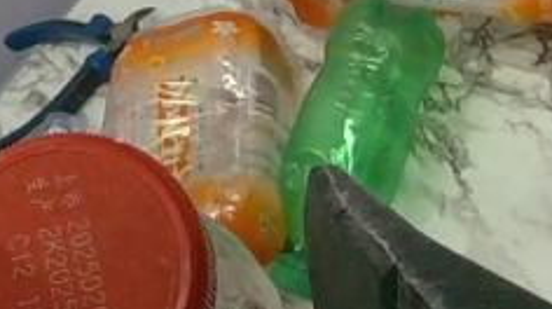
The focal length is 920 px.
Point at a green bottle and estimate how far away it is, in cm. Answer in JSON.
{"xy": [382, 62], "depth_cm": 46.7}
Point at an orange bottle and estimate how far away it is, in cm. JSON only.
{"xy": [199, 85], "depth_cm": 50.9}
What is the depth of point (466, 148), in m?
0.476
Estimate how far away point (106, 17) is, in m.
0.679
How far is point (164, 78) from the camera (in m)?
0.521
